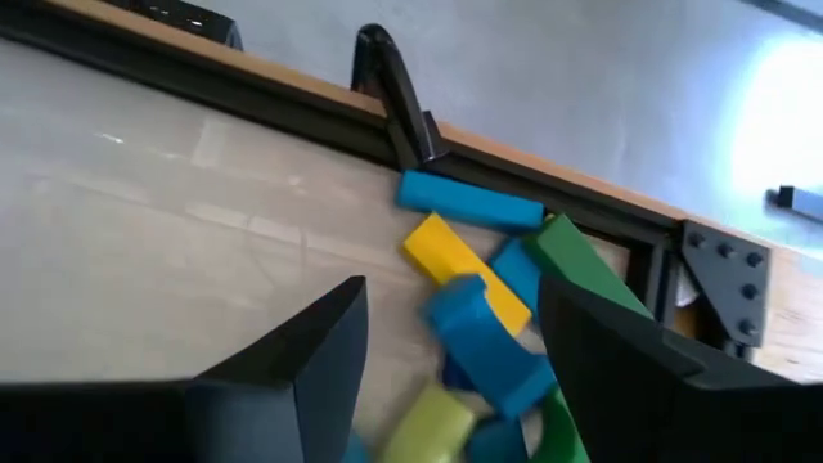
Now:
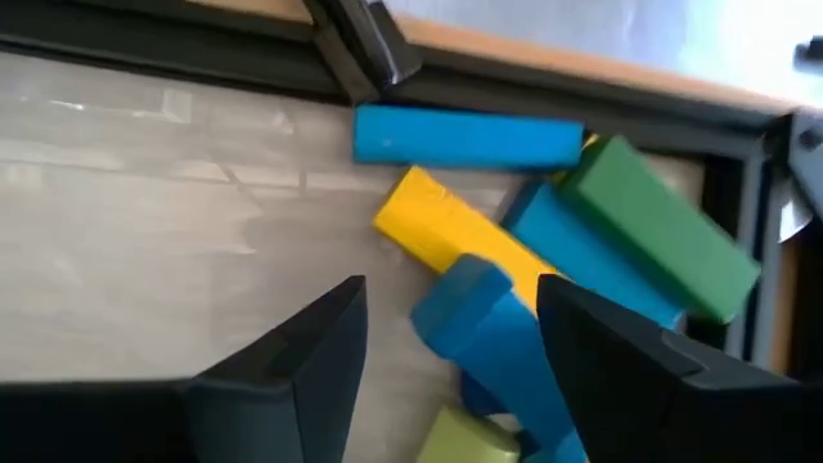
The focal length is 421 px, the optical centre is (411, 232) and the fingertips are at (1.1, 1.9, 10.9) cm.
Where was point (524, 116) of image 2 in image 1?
[507, 193]
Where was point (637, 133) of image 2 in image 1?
[581, 216]
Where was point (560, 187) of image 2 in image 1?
[525, 242]
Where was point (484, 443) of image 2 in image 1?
[452, 408]
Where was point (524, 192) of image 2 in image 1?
[501, 243]
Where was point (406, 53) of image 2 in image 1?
[440, 143]
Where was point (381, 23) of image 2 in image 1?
[428, 123]
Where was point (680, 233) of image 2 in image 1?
[602, 284]
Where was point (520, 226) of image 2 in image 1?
[497, 264]
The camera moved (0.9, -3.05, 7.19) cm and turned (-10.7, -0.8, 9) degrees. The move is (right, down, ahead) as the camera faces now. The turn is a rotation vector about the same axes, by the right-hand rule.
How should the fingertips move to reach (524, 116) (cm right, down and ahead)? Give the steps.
Match in image 1: (507, 193)
Lens distortion: small
Without the rotation = (507, 193) rotated by (10.7, 0.8, -9) degrees = (503, 95)
Shift in x = 503 − 524 = -21 px
Pixels from centre = 503 − 411 = 92 px
Depth = (focal length × move right − pixels from centre × move ahead) ÷ shift = (421 × 0.9 − 92 × 7.19) ÷ (-21) = (378.9 − 661.48) ÷ (-21) = -282.58 ÷ (-21) = 13.5 cm
Right of the camera = (x − centre x) × depth ÷ focal length = (524 − 411) × 13.5 ÷ 421 = 3.6 cm
Down from the camera = (y − centre y) × depth ÷ focal length = (116 − 232) × 13.5 ÷ 421 = -3.7 cm
Offset = (right, down, depth) − fingertips = (3.6, -3.7, 13.5) − (1.1, 1.9, 10.9) = (2.5, -5.6, 2.6) cm
Would the fingertips close on that exact spot? no
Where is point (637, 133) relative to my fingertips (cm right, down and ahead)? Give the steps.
Match in image 1: (581, 216)
Lens distortion: small
Without the rotation = (581, 216) rotated by (10.7, 0.8, -9) degrees = (582, 107)
Shift in x = 582 − 637 = -55 px
Pixels from centre = 582 − 411 = 171 px
Depth = (focal length × move right − pixels from centre × move ahead) ÷ shift = (421 × 0.9 − 171 × 7.19) ÷ (-55) = (378.9 − 1229.49) ÷ (-55) = -850.59 ÷ (-55) = 15.5 cm
Right of the camera = (x − centre x) × depth ÷ focal length = (637 − 411) × 15.5 ÷ 421 = 8.3 cm
Down from the camera = (y − centre y) × depth ÷ focal length = (133 − 232) × 15.5 ÷ 421 = -3.6 cm
Offset = (right, down, depth) − fingertips = (8.3, -3.6, 15.5) − (1.1, 1.9, 10.9) = (7.2, -5.5, 4.6) cm
Would the fingertips close on that exact spot? no
